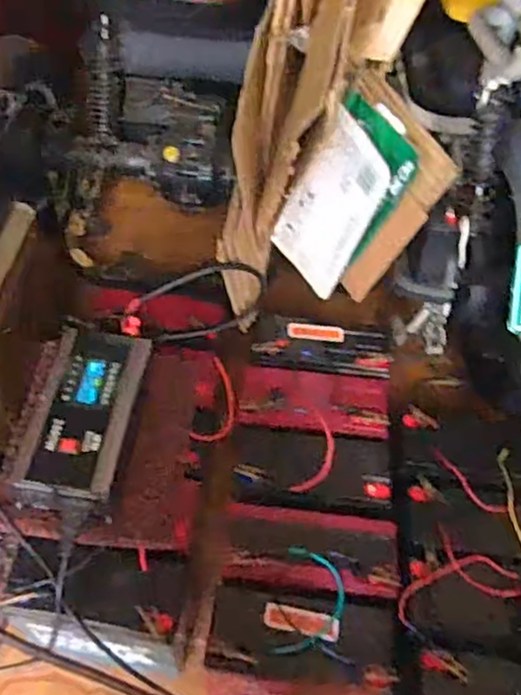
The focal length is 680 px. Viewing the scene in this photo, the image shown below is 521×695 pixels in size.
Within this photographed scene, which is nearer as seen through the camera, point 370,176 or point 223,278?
point 370,176

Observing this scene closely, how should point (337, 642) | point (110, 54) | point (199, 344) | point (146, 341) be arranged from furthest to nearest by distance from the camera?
point (110, 54) → point (199, 344) → point (146, 341) → point (337, 642)

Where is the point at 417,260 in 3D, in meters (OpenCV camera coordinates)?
(0.191, -0.106, 0.820)

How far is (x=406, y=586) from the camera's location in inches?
28.35

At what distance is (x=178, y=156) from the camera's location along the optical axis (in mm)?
1024

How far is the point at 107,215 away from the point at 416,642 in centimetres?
78.2

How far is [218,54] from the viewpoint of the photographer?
0.985m

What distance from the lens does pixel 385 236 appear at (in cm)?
79.9

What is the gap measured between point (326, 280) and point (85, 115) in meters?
0.516

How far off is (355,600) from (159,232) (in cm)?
68.3

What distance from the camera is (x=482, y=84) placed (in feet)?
2.472

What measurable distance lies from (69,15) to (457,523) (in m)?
0.878

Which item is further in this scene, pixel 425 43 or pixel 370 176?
pixel 425 43

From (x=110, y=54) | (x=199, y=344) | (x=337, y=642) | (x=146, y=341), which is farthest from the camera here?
(x=110, y=54)

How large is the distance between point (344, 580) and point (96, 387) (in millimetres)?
324

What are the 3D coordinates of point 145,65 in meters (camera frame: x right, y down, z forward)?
(-0.179, -0.439, 1.016)

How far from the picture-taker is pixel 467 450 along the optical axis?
971 millimetres

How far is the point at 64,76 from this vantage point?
1.032 meters

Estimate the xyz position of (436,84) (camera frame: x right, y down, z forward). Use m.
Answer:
(0.287, -0.430, 1.069)

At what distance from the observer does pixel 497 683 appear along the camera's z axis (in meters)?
0.699

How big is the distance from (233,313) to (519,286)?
1.137 feet

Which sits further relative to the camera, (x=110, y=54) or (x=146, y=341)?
(x=110, y=54)

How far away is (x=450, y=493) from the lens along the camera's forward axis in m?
0.771
